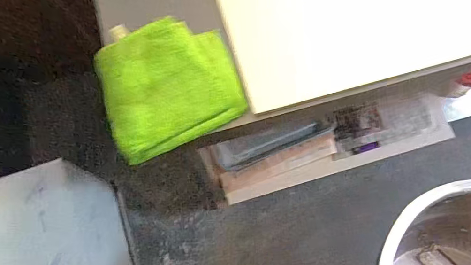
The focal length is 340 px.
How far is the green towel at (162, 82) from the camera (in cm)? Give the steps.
Opposite edges: (105, 109), (231, 55)
True span: about 22.0 cm
Span in pixels = sqrt((231 - 105)^2 + (109 - 55)^2) = 137 px
Depth = focal length * true span / span in pixels = 340 * 22.0 / 137 = 54.6 cm
